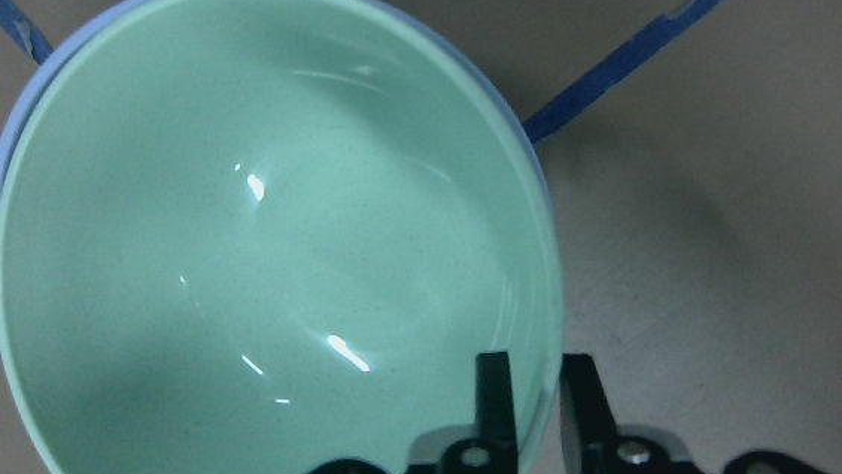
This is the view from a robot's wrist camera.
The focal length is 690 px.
the green bowl at (276, 218) left/right from fingers	8.3 cm left
the green bowl at (276, 218) offset from the fingertips along pointing direction	7.9 cm
